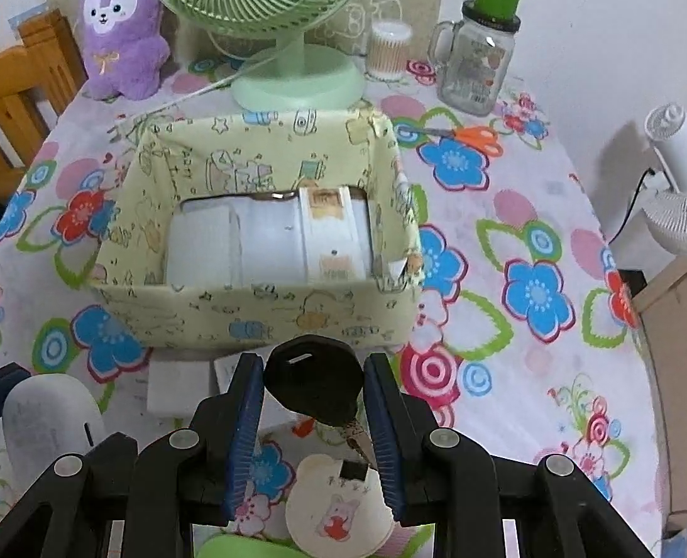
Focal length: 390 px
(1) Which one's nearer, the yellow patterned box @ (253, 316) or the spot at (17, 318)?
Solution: the yellow patterned box @ (253, 316)
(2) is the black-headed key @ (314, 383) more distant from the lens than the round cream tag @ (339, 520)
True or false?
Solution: false
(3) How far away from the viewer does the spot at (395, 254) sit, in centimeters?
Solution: about 24.7 centimeters
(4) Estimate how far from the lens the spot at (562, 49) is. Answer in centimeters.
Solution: about 48.4 centimeters
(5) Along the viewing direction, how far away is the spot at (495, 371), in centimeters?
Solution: about 28.8 centimeters
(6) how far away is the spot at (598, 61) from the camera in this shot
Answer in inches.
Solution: about 19.3 inches
